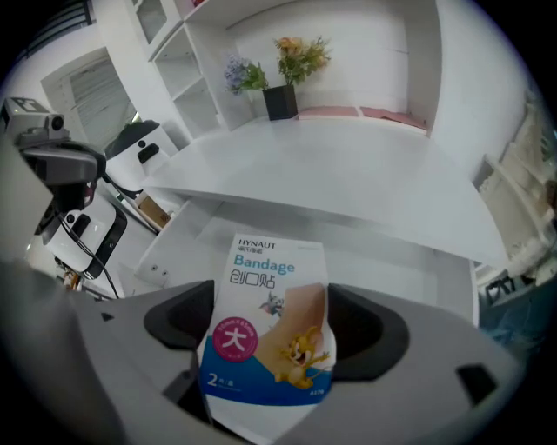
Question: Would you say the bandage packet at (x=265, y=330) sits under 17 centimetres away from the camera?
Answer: Yes

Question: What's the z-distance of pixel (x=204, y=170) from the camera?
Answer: Looks like 26.3 centimetres.

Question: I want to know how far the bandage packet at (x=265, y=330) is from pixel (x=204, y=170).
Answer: The distance is about 30.6 centimetres.

